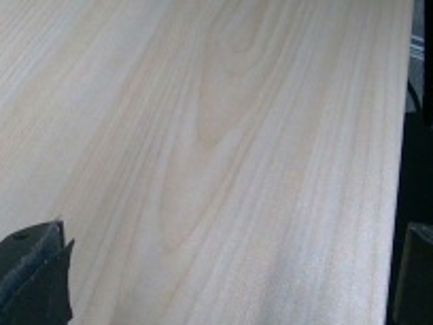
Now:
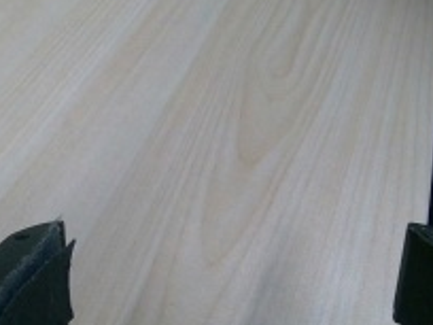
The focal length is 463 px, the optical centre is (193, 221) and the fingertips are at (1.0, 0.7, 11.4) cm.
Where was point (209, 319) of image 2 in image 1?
[167, 308]
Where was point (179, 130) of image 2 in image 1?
[135, 112]
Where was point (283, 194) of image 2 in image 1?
[245, 173]
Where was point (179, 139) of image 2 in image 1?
[135, 121]
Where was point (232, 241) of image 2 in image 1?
[192, 225]
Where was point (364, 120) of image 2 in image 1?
[329, 92]
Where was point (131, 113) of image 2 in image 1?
[84, 97]
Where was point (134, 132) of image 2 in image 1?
[88, 117]
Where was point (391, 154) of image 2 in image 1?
[358, 126]
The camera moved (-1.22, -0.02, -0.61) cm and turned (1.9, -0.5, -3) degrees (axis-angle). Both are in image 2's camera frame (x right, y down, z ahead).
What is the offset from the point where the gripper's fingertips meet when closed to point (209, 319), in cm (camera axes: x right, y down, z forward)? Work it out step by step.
Same point in image 1: (167, 308)
Lens distortion: small
Corrected for the turn = (167, 308) rotated by (-1.9, 0.5, 3) degrees = (166, 323)
Disparity in x = 166 - 209 = -43 px
Pixels from centre = 166 - 193 = -27 px
Depth = (focal length · move right - pixels from centre · move ahead) / disparity = (463 · (-1.22) - (-27) · (-0.61)) / (-43) = (-564.86 - 16.47) / (-43) = -581.33 / (-43) = 13.5 cm
Right of the camera = (x - centre x) · depth / focal length = (209 - 193) · 13.5 / 463 = 0.5 cm
Down from the camera = (y - centre y) · depth / focal length = (319 - 221) · 13.5 / 463 = 2.9 cm
Offset = (right, down, depth) - fingertips = (0.5, 2.9, 13.5) - (1.0, 0.7, 11.4) = (-0.5, 2.2, 2.1) cm
Would closing now pinch that exact spot? no
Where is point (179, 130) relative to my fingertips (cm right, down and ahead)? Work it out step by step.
Same point in image 1: (135, 112)
Lens distortion: small
Corrected for the turn = (135, 112) rotated by (-1.9, 0.5, 3) degrees = (145, 125)
Disparity in x = 145 - 179 = -34 px
Pixels from centre = 145 - 193 = -48 px
Depth = (focal length · move right - pixels from centre · move ahead) / disparity = (463 · (-1.22) - (-48) · (-0.61)) / (-34) = (-564.86 - 29.28) / (-34) = -594.14 / (-34) = 17.5 cm
Right of the camera = (x - centre x) · depth / focal length = (179 - 193) · 17.5 / 463 = -0.5 cm
Down from the camera = (y - centre y) · depth / focal length = (130 - 221) · 17.5 / 463 = -3.4 cm
Offset = (right, down, depth) - fingertips = (-0.5, -3.4, 17.5) - (1.0, 0.7, 11.4) = (-1.5, -4.1, 6.1) cm
Would closing now pinch that exact spot? no
